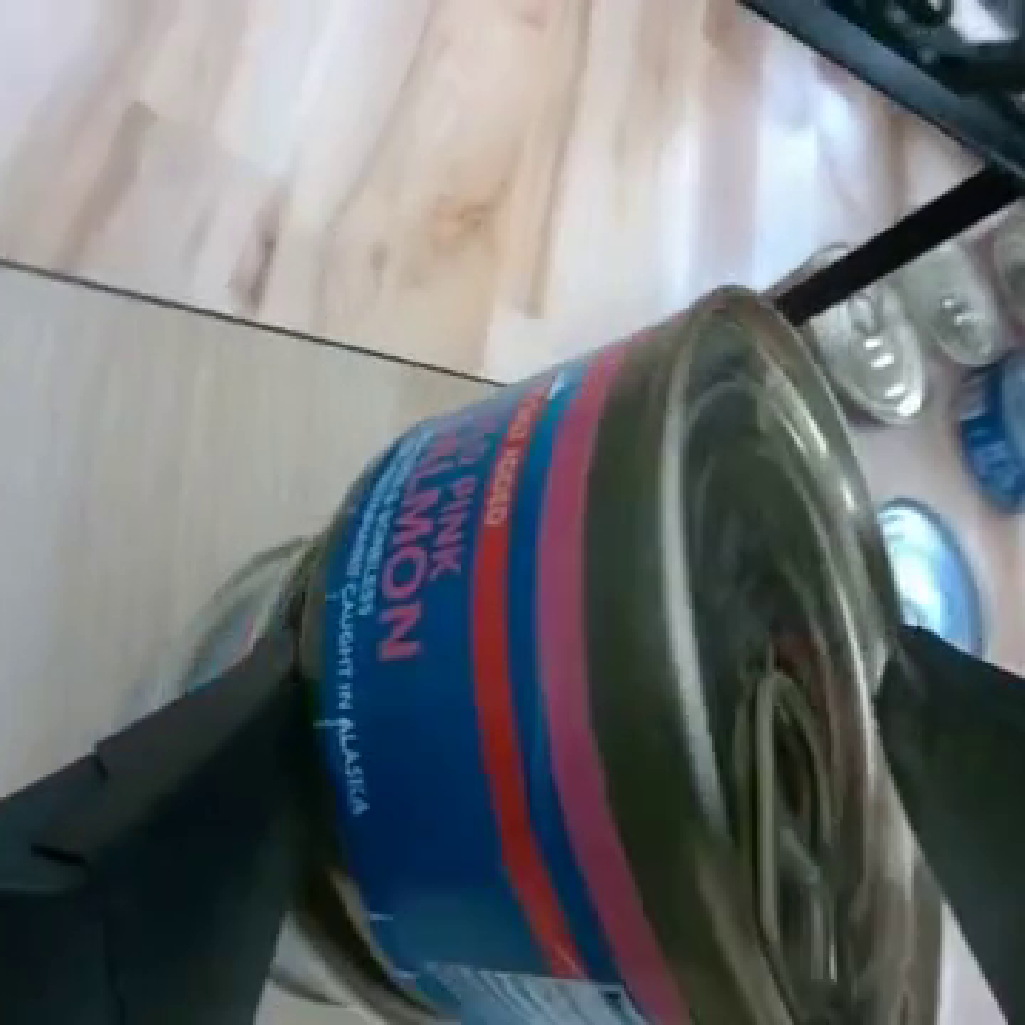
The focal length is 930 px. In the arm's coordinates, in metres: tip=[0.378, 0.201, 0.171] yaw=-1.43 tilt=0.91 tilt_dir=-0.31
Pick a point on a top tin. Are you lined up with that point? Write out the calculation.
Top tin: at (590, 684)
Going straight down, the gripper lands at: (600, 681)
Offset right in the picture: about -0.019 m
Offset up in the picture: about -0.009 m
Picture right, in the arm's axes = (cos(yaw), sin(yaw)) = (cos(-1.43), sin(-1.43)) = (0.140, -0.990)
Picture up, in the arm's axes = (-sin(yaw), cos(yaw)) = (0.990, 0.140)
Move = offset right * picture right + offset up * picture up = -0.019 * (0.140, -0.990) + (-0.009) * (0.990, 0.140) = (-0.012, 0.018) m
Target = tip + move = (0.378, 0.201) + (-0.012, 0.018) = (0.366, 0.219) m
Distance to move = sqrt((-0.012)^2 + 0.018^2) = 0.022 m
Lined up (within 0.02 m)? 0.022 >= 0.02, so no
